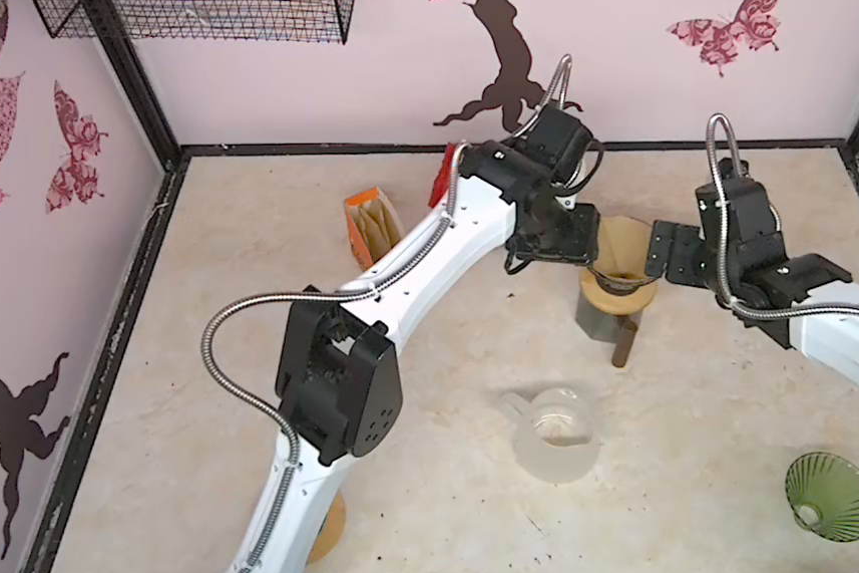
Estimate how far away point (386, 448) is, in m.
0.908
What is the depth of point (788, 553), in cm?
83.0
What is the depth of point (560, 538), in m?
0.846
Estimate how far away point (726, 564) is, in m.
0.823
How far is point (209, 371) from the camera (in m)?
0.554
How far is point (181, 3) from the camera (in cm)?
95.2
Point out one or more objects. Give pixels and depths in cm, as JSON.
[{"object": "green glass dripper", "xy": [829, 496], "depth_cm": 84.4}, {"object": "frosted white glass pitcher", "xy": [556, 437], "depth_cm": 91.6}]
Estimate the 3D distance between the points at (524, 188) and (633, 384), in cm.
42.1
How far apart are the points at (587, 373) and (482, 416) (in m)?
0.154
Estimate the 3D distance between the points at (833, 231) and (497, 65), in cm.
58.7
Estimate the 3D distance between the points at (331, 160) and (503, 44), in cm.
34.8
